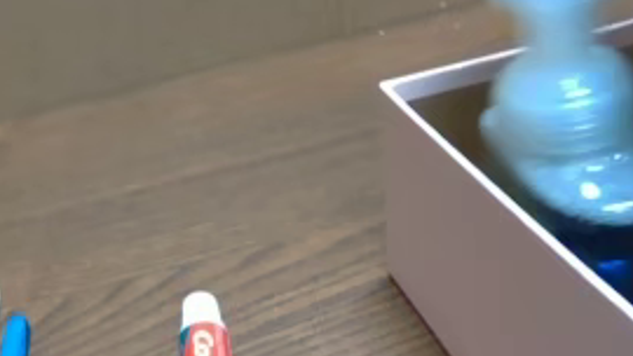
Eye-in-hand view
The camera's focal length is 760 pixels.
Operator: Compare the depth of pixel (610, 40) and pixel (174, 90). Which is farther?
Robot: Pixel (174, 90)
Operator: Compare the depth of pixel (472, 186) and pixel (193, 277). Which is farther?
Robot: Pixel (193, 277)
Operator: Compare the depth of pixel (509, 188) and pixel (144, 104). Which is farther?
Robot: Pixel (144, 104)
